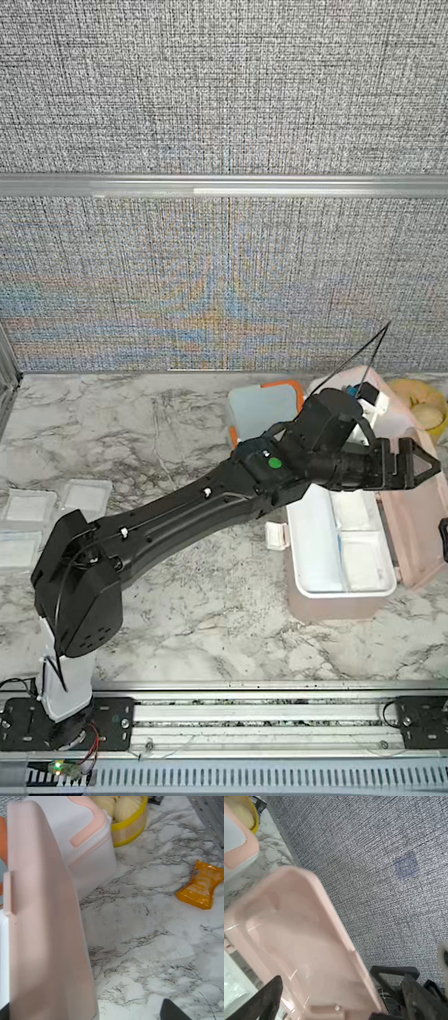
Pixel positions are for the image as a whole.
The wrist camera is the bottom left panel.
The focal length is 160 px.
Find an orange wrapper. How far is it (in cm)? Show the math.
Position in the image: (201, 884)
Edges: (191, 905), (211, 864)
Span in pixels = √((211 − 191)² + (905 − 864)²) = 46 px
Physical span ≈ 9.3 cm
Depth = focal length × physical span / span in pixels = 160 × 9.3 / 46 = 32.3 cm
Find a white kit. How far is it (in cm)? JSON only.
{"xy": [86, 842], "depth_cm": 28.5}
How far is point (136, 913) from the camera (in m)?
0.373
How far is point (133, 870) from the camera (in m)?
0.409
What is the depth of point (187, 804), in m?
0.425
